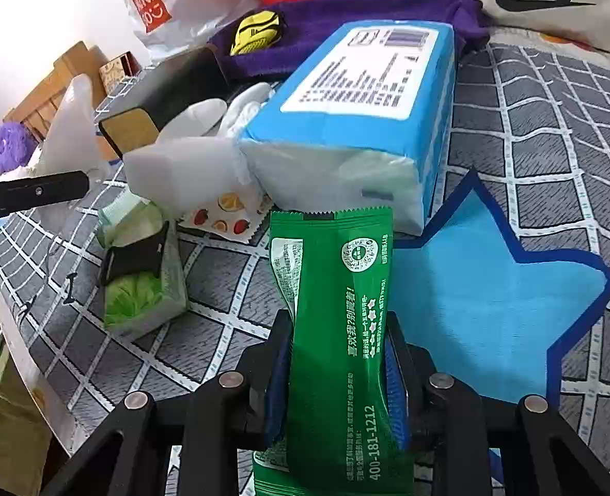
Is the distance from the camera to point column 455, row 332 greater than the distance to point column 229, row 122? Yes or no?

No.

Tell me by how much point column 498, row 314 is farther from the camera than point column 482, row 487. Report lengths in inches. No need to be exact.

3 inches.

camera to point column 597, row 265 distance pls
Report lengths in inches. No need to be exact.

4 inches.

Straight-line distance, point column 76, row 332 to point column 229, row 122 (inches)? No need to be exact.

8 inches.

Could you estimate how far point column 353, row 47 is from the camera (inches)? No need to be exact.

7 inches.

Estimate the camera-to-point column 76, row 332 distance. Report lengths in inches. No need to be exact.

7 inches.

